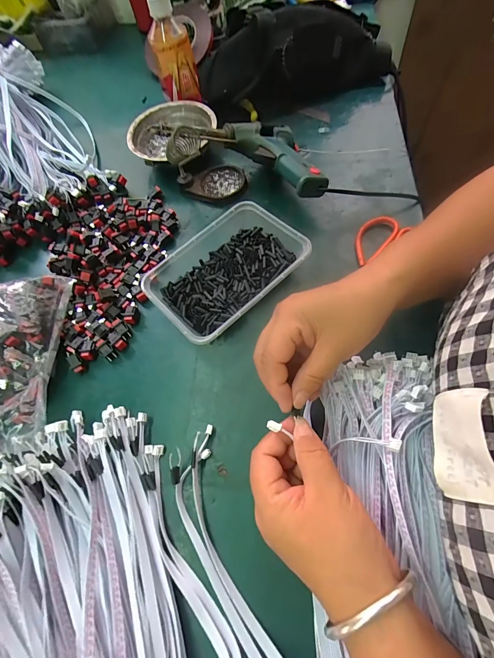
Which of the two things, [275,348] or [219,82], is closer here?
[275,348]

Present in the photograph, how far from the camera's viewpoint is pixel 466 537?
0.523ft

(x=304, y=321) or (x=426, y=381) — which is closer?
(x=304, y=321)

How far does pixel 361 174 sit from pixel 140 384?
381 millimetres

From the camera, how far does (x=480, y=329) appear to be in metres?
0.180

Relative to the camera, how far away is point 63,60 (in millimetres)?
614

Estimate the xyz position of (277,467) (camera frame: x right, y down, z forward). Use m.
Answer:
(0.021, 0.094, 0.212)

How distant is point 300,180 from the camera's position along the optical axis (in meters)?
0.354

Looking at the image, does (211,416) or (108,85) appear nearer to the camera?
(211,416)

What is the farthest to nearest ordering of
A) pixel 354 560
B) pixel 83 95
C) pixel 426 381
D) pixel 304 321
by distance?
pixel 83 95
pixel 426 381
pixel 304 321
pixel 354 560

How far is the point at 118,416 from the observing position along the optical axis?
0.284 m

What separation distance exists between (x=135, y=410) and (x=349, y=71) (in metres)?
0.534

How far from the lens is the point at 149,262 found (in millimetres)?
380

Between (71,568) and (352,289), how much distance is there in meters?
0.304

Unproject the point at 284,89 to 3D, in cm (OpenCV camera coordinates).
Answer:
(5.4, -35.2, 45.7)

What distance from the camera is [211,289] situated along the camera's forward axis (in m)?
0.355

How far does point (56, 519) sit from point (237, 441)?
16.1 centimetres

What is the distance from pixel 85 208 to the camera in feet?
1.410

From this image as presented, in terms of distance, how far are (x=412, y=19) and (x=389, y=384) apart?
74.5cm

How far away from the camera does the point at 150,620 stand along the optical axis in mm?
235

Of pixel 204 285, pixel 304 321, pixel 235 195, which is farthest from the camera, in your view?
pixel 235 195

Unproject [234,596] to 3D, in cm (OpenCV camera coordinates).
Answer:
(-1.0, 20.6, 24.0)

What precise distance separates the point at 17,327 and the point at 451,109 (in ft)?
3.048
